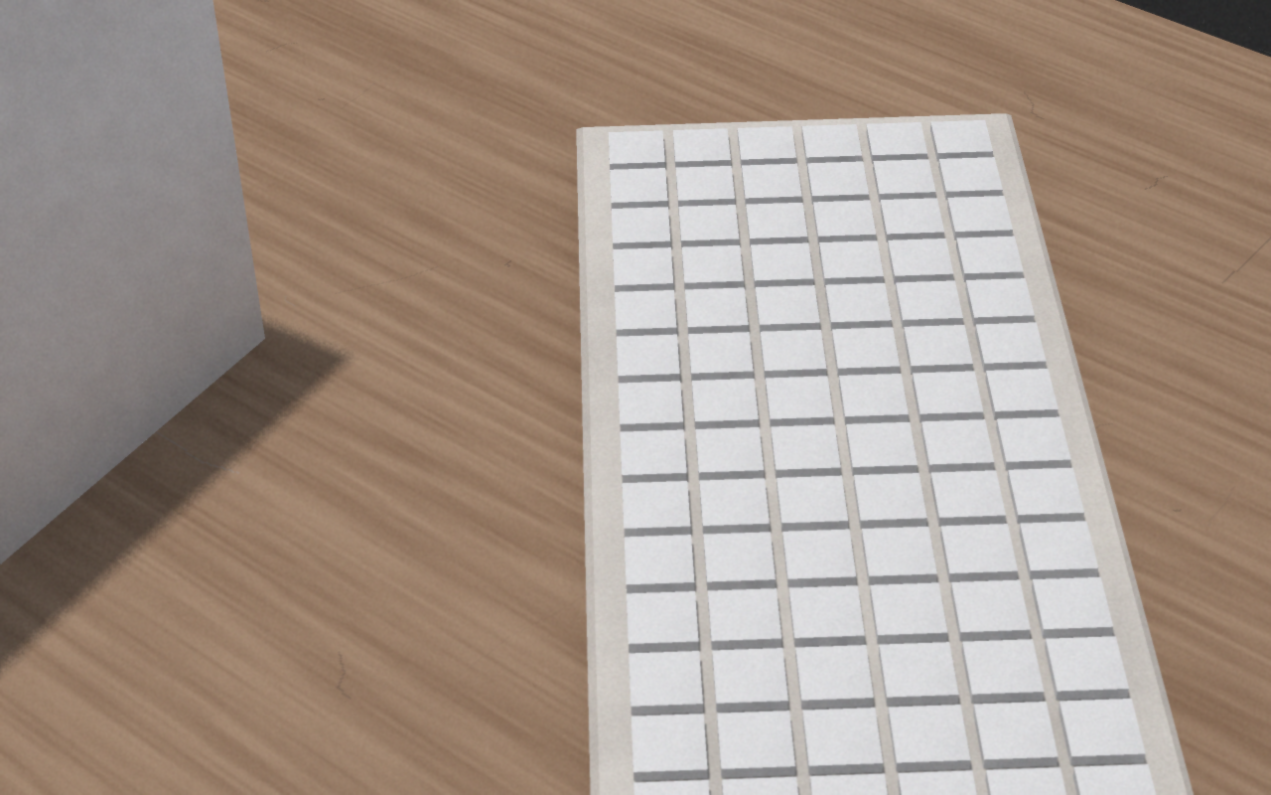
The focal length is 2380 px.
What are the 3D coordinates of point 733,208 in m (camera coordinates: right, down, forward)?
(0.028, -0.053, 0.670)

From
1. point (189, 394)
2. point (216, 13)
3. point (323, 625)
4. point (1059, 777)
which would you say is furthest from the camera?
point (216, 13)

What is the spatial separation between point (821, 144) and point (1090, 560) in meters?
0.181

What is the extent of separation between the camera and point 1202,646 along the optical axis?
0.562 metres

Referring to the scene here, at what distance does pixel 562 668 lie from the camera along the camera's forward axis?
56.1 cm

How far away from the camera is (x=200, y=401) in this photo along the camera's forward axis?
636 millimetres

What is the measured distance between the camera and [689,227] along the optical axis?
0.663 metres

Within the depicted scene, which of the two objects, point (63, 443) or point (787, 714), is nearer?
point (787, 714)

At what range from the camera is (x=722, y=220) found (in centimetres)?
66.6

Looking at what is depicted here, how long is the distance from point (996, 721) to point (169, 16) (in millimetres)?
257

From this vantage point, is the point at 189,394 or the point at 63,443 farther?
the point at 189,394

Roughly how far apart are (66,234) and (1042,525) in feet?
0.800

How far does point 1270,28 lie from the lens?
232.8 centimetres

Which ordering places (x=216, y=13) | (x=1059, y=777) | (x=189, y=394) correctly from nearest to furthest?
1. (x=1059, y=777)
2. (x=189, y=394)
3. (x=216, y=13)

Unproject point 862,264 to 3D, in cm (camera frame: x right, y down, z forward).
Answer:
(6.2, -3.6, 64.9)

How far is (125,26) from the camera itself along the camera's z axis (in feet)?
1.843

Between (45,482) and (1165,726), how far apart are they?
27.8 centimetres

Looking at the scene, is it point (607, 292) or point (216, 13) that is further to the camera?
point (216, 13)

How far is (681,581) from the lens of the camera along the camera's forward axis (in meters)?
0.558

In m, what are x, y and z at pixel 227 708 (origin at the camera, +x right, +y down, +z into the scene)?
(-0.095, 0.072, 0.553)

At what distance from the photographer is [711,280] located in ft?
2.115

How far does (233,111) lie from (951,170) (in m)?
0.225

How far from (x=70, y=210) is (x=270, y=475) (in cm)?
8.9
